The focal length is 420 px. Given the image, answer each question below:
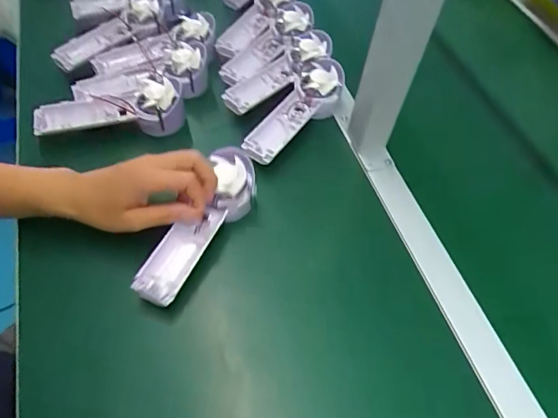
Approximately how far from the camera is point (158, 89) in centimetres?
49.9

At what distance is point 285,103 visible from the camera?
0.523 metres

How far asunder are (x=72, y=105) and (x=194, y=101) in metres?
0.145

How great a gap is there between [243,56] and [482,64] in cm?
33.1

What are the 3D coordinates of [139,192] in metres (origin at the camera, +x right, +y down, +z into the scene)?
(-0.136, -0.016, 0.413)

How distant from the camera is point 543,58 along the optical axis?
648mm

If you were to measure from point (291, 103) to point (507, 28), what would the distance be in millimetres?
306

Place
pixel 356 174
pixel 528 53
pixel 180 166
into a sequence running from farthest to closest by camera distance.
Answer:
pixel 528 53
pixel 356 174
pixel 180 166

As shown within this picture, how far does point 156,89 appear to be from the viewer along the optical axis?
50.0 centimetres

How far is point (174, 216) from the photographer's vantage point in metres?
0.414

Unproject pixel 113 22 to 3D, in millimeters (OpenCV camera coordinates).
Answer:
(-224, -252, 573)

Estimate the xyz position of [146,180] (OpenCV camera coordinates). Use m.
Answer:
(-0.127, -0.028, 0.406)

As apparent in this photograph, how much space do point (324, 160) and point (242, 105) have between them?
12.1cm

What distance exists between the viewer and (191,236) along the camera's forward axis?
42.7 centimetres

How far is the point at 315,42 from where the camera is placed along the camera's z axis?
0.545m

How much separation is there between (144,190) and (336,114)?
26.6 centimetres

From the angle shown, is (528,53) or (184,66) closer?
(184,66)

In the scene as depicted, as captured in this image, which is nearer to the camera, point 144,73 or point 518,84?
point 144,73

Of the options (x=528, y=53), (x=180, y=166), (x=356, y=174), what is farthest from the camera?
(x=528, y=53)

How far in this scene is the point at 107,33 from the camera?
0.577 metres

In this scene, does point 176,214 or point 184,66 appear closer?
point 176,214

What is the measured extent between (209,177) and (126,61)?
244mm

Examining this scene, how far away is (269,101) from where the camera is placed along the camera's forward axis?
52.8 cm
